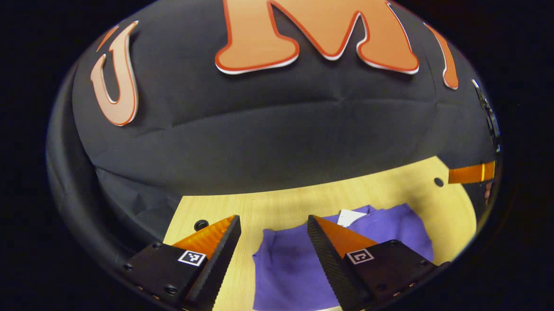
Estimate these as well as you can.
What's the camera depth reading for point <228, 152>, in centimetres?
34.8cm

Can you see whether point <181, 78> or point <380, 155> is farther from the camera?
Point <380, 155>

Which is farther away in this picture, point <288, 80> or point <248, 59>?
Point <288, 80>

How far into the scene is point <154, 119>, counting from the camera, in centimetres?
26.6cm

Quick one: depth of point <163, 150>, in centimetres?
33.7cm

